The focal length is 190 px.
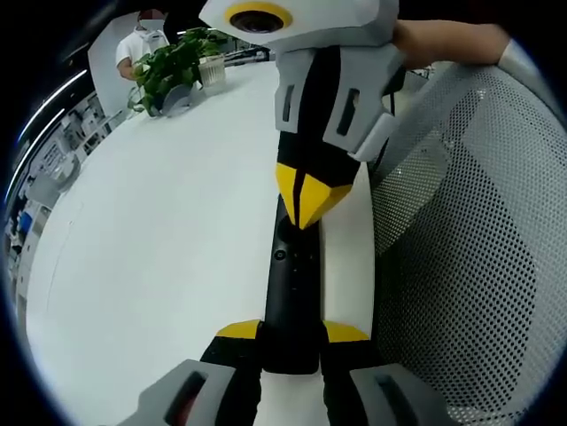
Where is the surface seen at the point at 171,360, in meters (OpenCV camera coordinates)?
(-0.104, 0.113, 0.103)

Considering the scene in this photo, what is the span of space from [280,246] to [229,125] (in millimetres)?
272

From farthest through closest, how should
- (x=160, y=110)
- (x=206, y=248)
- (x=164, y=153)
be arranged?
(x=160, y=110), (x=164, y=153), (x=206, y=248)

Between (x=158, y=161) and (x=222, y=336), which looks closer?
(x=222, y=336)

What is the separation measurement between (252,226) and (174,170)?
0.564 ft

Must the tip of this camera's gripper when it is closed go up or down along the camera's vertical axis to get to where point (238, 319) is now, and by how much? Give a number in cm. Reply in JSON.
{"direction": "down", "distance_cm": 2.1}

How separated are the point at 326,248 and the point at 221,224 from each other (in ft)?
0.340

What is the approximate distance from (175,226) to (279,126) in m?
0.150

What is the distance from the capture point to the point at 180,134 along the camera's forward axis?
298 mm

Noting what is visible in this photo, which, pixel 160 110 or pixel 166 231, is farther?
pixel 160 110

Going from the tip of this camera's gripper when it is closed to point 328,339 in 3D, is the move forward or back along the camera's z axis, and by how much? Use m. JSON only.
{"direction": "back", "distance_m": 0.042}

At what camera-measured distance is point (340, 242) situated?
16.1 centimetres

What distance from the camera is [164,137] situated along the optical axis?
0.304m

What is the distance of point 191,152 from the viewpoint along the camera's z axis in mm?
253

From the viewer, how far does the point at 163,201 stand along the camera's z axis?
0.647ft

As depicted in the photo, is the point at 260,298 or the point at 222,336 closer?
the point at 222,336

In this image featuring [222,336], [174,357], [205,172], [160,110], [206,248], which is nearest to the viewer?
[222,336]

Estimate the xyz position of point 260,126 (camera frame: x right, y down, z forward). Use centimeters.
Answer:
(-5.5, -17.1, 28.3)

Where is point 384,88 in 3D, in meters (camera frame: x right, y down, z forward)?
(0.040, -0.061, 0.058)

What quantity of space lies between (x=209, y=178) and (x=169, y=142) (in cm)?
19.1

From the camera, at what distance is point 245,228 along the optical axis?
0.567ft

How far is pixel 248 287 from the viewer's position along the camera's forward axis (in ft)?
0.467

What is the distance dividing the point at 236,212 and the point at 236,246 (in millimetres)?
38

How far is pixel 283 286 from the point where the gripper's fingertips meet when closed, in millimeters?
12

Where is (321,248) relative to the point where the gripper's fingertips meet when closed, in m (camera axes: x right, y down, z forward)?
(0.026, -0.032, 0.034)

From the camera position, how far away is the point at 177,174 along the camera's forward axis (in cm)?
22.4

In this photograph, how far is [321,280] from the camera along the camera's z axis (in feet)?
0.472
